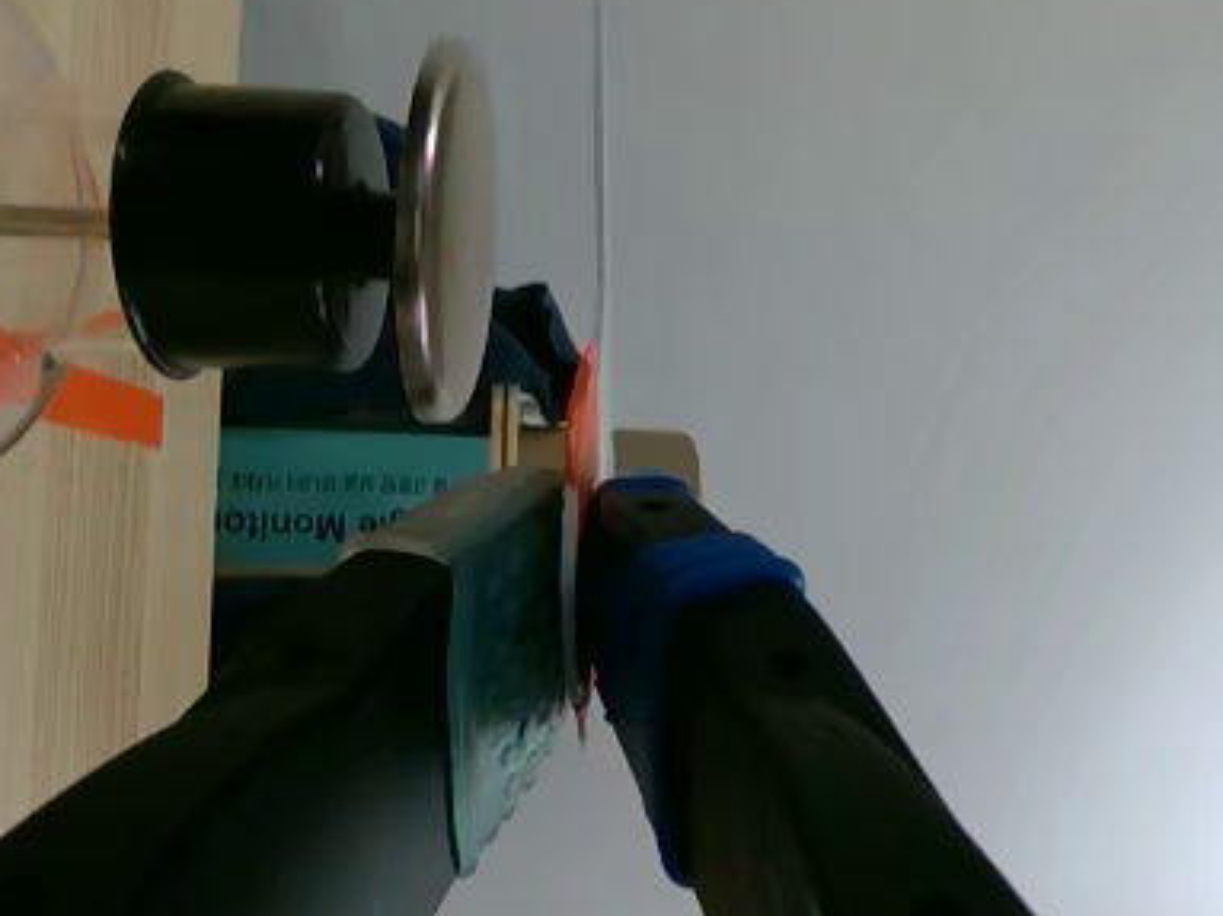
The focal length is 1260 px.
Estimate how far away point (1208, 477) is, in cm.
120.7
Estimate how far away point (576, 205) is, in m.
1.034
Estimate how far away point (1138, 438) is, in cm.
117.7
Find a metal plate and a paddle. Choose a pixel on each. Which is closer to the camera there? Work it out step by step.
Metal plate: at (445, 218), depth: about 15.1 cm
Paddle: at (601, 170), depth: about 99.9 cm
Depths: 15.1 < 99.9
Closer: metal plate
